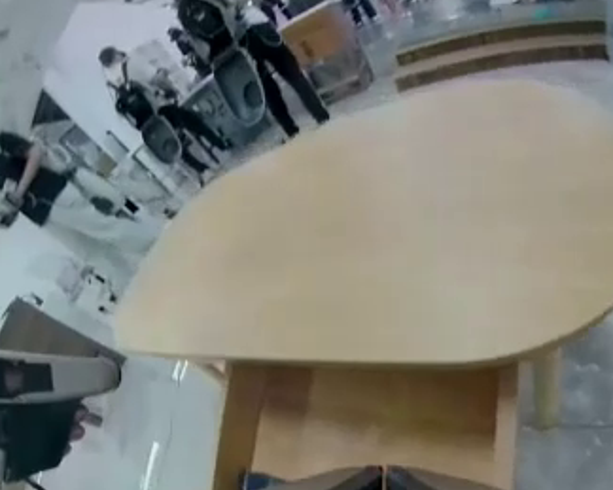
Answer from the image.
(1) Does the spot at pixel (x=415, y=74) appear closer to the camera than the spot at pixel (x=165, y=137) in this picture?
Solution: Yep.
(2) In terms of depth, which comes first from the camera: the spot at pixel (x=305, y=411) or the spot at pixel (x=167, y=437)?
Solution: The spot at pixel (x=305, y=411).
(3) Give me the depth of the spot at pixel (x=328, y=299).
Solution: 26.5 cm.
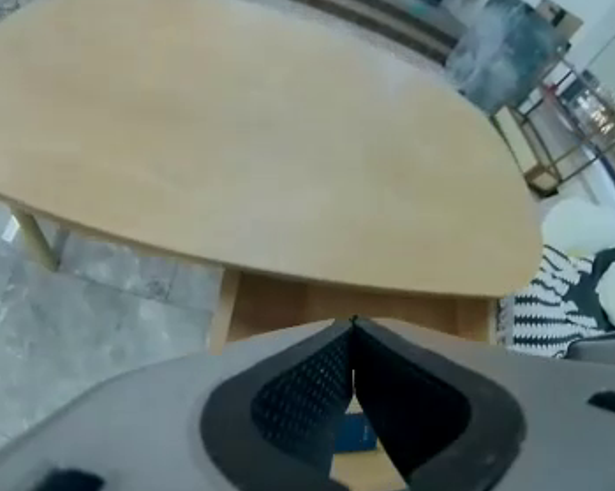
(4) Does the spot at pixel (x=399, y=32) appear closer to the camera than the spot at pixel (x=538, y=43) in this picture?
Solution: Nope.
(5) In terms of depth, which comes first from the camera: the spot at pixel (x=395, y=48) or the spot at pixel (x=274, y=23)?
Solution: The spot at pixel (x=274, y=23).
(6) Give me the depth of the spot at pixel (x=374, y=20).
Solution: 149.9 cm.
